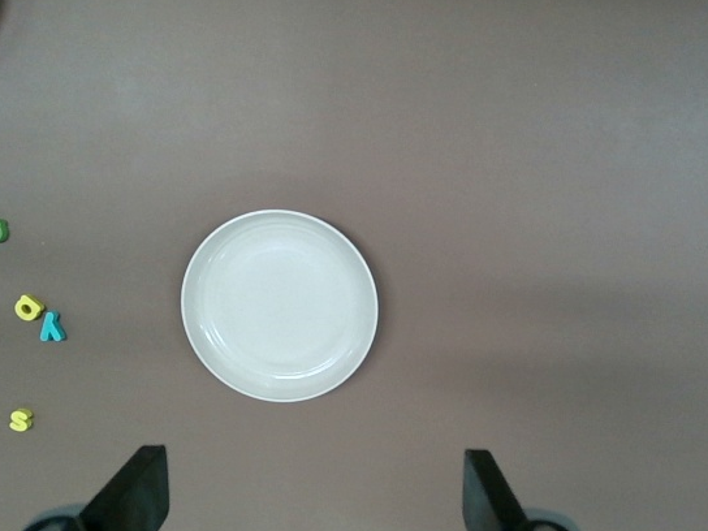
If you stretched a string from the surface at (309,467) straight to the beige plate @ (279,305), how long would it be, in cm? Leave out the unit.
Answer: 19
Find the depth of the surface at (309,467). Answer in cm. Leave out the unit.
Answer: 56
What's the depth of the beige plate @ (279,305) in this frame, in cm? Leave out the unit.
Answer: 52
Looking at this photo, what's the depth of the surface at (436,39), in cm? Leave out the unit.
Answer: 47
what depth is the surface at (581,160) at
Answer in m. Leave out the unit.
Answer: 0.48
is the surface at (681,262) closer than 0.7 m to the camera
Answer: yes
